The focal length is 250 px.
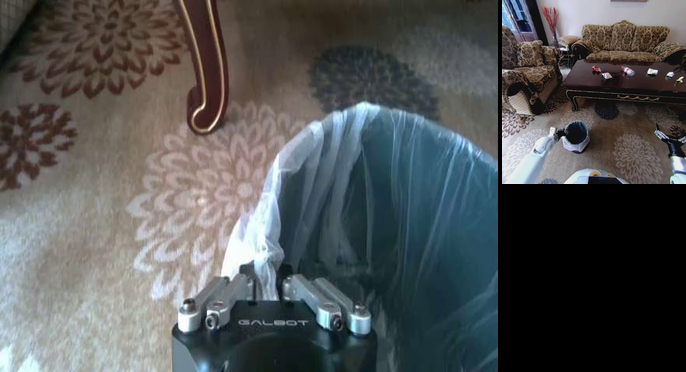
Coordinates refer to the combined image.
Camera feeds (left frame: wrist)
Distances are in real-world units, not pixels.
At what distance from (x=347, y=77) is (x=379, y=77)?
10.1 cm

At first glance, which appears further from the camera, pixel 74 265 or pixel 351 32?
pixel 351 32

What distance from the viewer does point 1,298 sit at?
1.326 feet

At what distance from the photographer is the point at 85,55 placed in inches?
30.38

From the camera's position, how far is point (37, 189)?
0.516 metres

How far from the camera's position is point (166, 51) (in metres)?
0.807

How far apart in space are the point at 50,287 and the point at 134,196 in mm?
177

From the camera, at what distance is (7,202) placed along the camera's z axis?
49.6cm

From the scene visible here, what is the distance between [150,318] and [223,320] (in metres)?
0.343

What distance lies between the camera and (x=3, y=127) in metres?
0.582

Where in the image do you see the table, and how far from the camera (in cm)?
(204,69), 53.9 cm

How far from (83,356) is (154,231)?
0.580ft

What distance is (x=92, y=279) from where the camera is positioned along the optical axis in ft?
1.408

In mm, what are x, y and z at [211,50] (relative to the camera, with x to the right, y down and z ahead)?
(-83, -210, 513)

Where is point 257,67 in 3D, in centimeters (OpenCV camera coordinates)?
(1.8, -27.3, 75.9)

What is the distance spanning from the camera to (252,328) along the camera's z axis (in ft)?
0.387

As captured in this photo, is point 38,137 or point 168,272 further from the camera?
point 38,137

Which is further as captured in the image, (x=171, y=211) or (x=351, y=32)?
(x=351, y=32)
